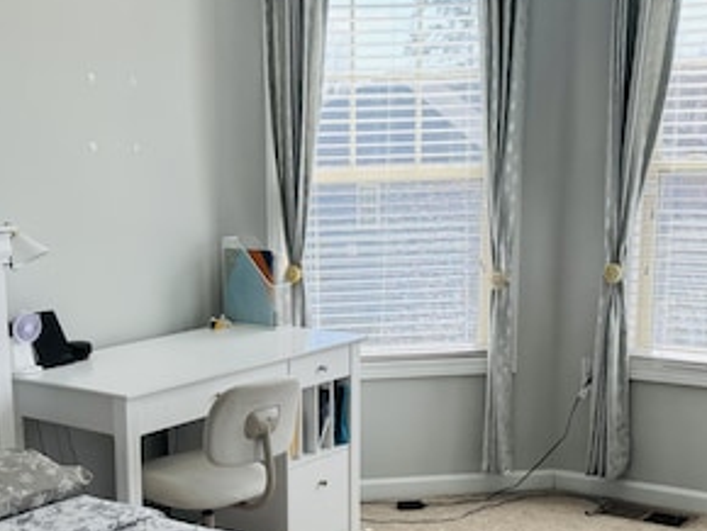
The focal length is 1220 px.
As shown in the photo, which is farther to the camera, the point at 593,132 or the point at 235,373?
the point at 593,132

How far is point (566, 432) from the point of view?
5052 mm

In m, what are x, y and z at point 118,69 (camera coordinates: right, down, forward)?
(-0.81, -0.67, 4.22)

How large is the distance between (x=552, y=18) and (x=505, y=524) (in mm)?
1959

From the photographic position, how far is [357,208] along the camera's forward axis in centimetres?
483

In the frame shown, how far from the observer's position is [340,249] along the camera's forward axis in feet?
15.9

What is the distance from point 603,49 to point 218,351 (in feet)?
6.43

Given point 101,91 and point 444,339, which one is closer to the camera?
point 101,91

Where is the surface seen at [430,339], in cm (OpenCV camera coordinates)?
(31, 30, 495)

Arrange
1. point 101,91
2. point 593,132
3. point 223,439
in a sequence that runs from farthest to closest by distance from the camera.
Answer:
1. point 593,132
2. point 101,91
3. point 223,439

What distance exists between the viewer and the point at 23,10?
3856mm

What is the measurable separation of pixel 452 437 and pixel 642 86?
60.1 inches

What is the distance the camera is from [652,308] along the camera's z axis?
4857mm

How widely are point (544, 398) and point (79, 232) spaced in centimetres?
208

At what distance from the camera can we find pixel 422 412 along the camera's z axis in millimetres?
4934

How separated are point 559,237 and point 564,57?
70 centimetres

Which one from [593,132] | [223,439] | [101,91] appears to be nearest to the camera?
[223,439]

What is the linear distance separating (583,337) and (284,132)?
146 cm

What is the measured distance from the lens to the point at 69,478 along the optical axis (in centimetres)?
316

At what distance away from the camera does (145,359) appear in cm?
393

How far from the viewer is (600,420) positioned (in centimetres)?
487

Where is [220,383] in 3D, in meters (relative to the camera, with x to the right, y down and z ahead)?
(-0.41, 0.37, 3.75)
